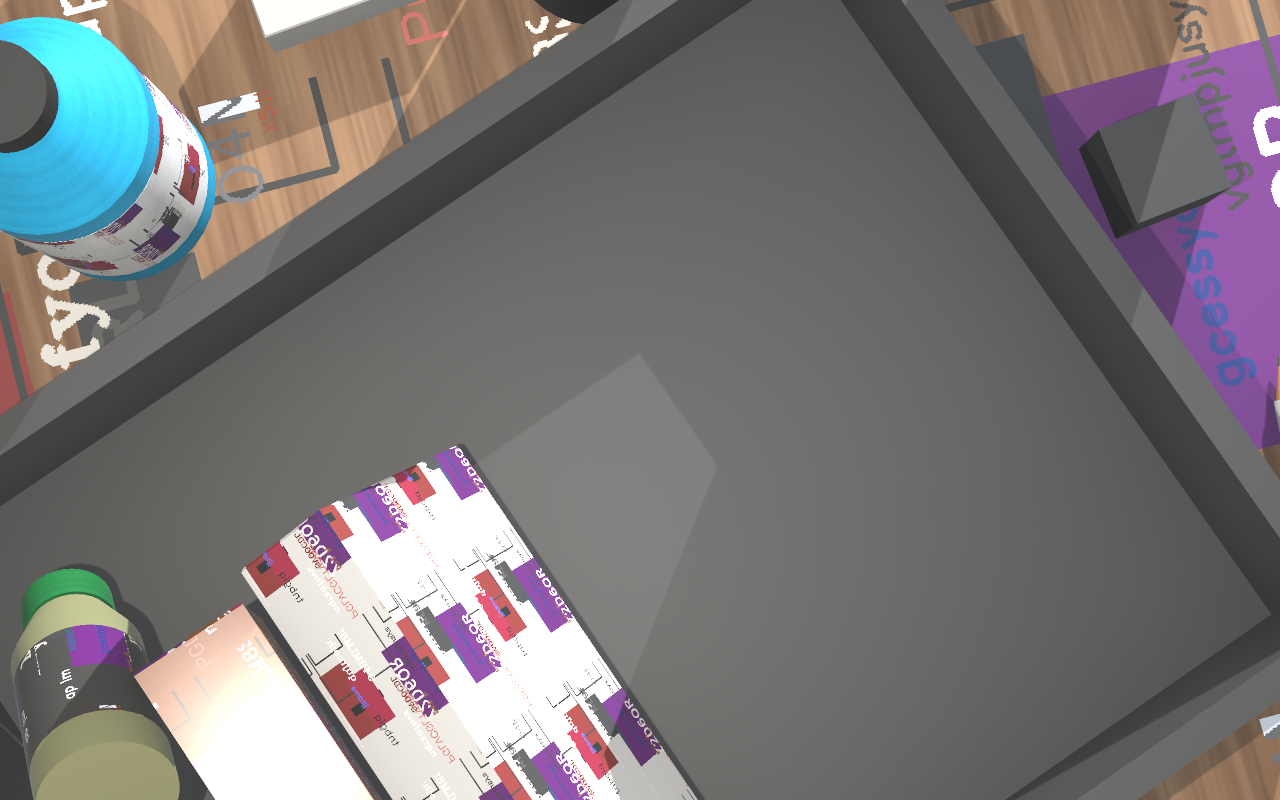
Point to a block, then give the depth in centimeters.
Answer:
(1154, 166), 75.1 centimeters

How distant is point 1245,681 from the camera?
2.288 feet

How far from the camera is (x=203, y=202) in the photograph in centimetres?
76.7

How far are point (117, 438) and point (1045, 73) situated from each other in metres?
0.35

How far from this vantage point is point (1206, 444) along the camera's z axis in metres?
0.71

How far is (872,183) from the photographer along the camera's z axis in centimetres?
78.2

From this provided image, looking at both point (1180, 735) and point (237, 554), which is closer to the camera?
point (1180, 735)

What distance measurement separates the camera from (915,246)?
78.0 centimetres

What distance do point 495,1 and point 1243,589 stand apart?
0.33m

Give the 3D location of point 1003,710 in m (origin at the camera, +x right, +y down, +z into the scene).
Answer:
(0.125, 0.107, 0.767)

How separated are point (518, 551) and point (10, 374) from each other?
192 mm

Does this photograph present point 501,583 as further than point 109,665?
Yes

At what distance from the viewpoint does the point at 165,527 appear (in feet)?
2.53

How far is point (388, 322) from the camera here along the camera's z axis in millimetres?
778

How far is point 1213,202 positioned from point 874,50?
0.13 metres

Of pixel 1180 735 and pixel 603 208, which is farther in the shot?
pixel 603 208

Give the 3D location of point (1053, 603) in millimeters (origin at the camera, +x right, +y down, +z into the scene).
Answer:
(143, 70, 770)

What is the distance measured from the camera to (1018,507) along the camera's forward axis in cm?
77.3
